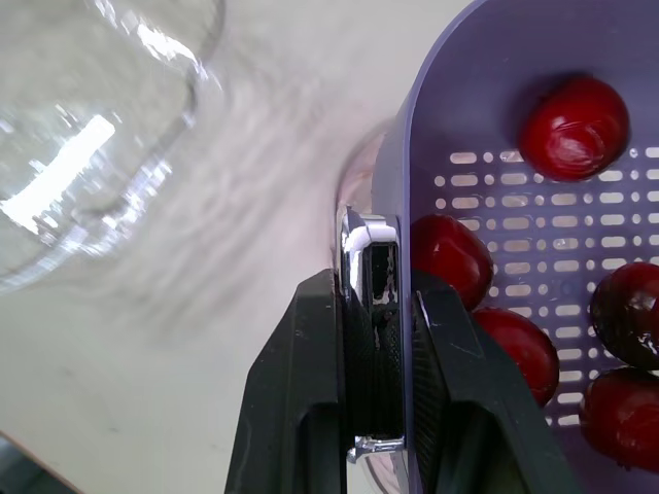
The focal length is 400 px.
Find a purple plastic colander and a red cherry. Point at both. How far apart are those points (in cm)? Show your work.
Purple plastic colander: at (554, 237), depth ~ 14.0 cm
Red cherry: at (575, 134), depth ~ 12.1 cm
Gap in the image plane ~ 3.1 cm
Depth gap = 14.0 - 12.1 = 1.9 cm
Straight-line distance = sqrt(gap in the image plane**2 + depth gap**2) = sqrt(3.1**2 + 1.9**2) = 3.6 cm
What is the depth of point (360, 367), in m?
0.072
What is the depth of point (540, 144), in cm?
12.8
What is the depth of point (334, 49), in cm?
21.9
